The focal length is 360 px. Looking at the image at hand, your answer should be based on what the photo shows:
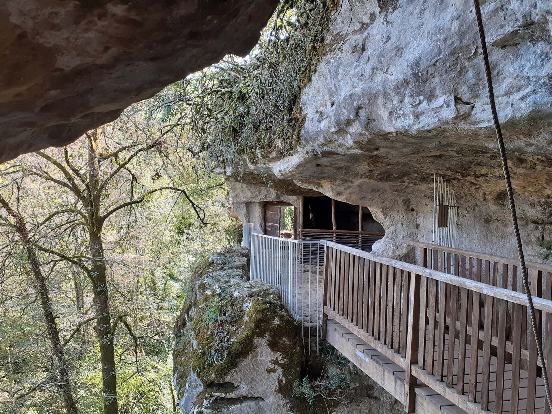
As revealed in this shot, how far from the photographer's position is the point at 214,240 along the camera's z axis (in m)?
16.4

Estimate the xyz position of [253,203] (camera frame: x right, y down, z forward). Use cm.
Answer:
(-69, -12, 1111)

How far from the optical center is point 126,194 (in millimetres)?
8930

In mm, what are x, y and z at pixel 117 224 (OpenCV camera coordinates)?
(-4210, 462, 9477)

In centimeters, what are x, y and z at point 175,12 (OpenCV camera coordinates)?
(-47, -90, 166)

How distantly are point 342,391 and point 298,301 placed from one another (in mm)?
1747

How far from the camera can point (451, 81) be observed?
2.17 meters

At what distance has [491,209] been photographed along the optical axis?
4.36 m

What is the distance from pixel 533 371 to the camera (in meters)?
2.06

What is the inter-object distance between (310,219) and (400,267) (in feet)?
23.6

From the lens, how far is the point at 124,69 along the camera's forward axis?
5.85 ft

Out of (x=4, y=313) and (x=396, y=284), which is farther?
(x=4, y=313)

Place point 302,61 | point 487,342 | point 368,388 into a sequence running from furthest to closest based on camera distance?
point 368,388 → point 302,61 → point 487,342

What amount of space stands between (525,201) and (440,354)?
212 cm

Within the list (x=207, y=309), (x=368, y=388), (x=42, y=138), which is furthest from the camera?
(x=207, y=309)

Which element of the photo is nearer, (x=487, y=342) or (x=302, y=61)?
(x=487, y=342)

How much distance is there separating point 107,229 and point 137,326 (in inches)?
108

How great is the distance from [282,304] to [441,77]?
4.01 meters

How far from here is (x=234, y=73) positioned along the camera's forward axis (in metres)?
5.67

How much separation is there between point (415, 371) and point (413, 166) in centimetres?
218

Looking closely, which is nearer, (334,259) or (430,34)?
(430,34)

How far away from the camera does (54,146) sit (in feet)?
6.88

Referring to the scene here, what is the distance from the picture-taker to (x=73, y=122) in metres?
2.03
